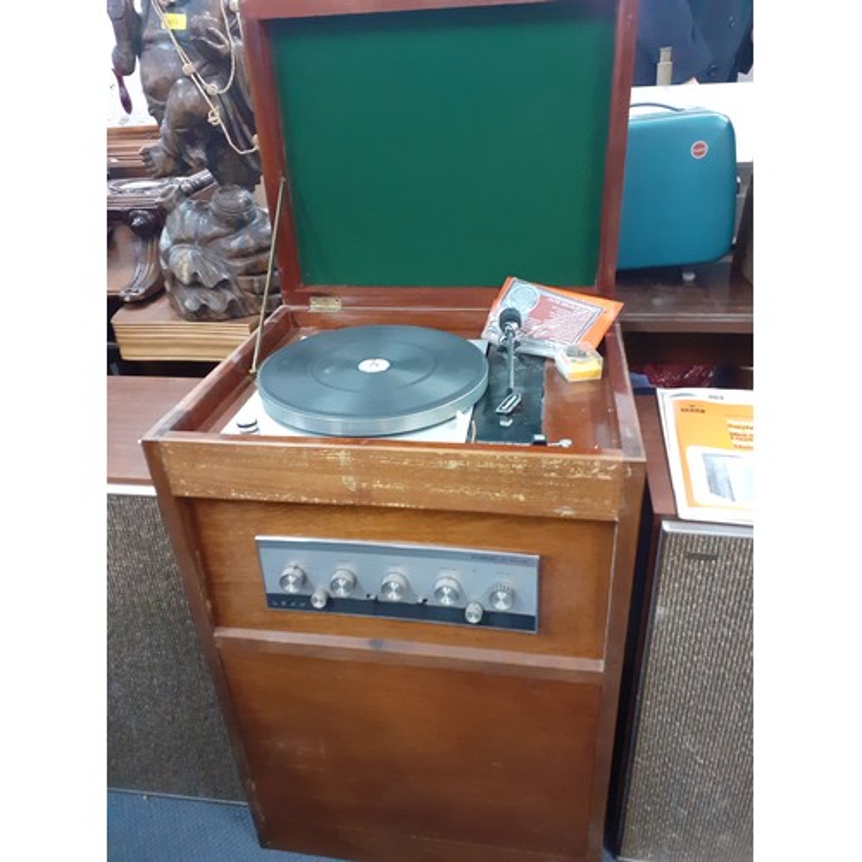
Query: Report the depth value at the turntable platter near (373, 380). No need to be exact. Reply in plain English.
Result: Measured from the camera, the turntable platter near (373, 380) is 1.3 meters away.
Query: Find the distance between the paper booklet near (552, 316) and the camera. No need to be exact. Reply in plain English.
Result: Measured from the camera, the paper booklet near (552, 316) is 1.4 meters away.
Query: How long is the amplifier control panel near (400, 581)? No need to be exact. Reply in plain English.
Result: Taking its longest dimension, the amplifier control panel near (400, 581) measures about 0.3 meters.
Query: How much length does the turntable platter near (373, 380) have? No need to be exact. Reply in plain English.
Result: From one end to the other, the turntable platter near (373, 380) is roughly 0.3 meters.
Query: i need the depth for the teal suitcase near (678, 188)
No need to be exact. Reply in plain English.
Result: The camera sees the teal suitcase near (678, 188) at a depth of 1.6 meters.
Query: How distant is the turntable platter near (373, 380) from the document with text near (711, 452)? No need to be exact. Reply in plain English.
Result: The document with text near (711, 452) and the turntable platter near (373, 380) are 0.5 meters apart.
